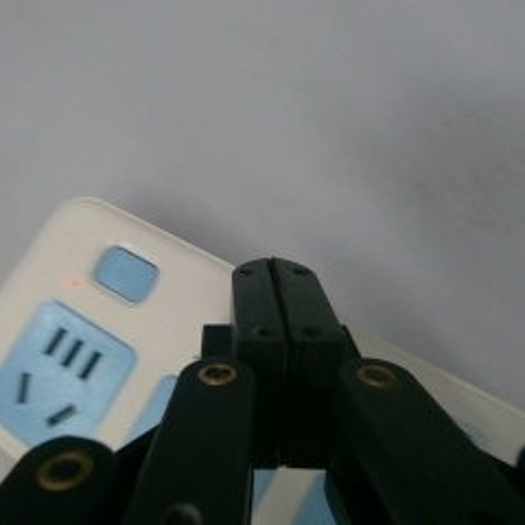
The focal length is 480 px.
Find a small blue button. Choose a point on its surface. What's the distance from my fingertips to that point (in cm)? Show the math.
Where the fingertips would meet: pixel (257, 299), depth ≈ 11.2 cm
Small blue button: pixel (125, 272), depth ≈ 12.6 cm
Ahead = object depth − fingertip depth = 12.6 − 11.2 = 1.4 cm
Right of the fingertips ≈ -3.4 cm
Down from the fingertips ≈ -0.6 cm
Distance = √(ahead² + right² + down²) = √(1.4² + (-3.4)² + (-0.6)²) = 3.7 cm
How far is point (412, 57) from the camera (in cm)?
15.7
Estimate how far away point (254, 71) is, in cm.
17.2
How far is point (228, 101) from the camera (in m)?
0.17
